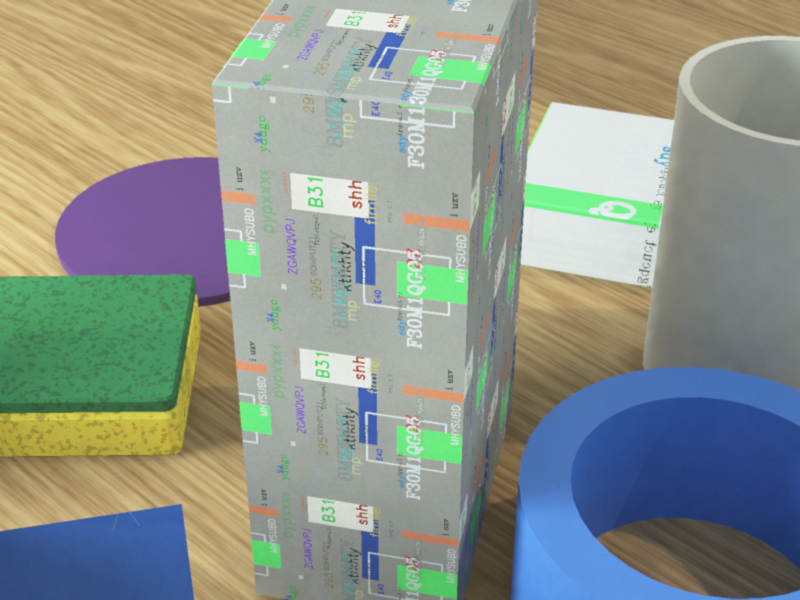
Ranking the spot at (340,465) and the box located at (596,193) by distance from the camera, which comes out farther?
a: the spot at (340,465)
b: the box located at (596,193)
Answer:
b
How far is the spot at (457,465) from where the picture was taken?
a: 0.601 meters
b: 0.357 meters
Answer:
b
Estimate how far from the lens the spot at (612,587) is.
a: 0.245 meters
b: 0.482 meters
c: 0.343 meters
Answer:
c
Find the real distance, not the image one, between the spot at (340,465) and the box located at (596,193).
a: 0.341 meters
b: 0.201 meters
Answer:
b
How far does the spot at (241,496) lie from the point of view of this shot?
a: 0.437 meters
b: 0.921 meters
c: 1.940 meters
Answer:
a
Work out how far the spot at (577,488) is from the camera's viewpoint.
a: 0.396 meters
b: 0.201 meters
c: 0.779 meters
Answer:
a
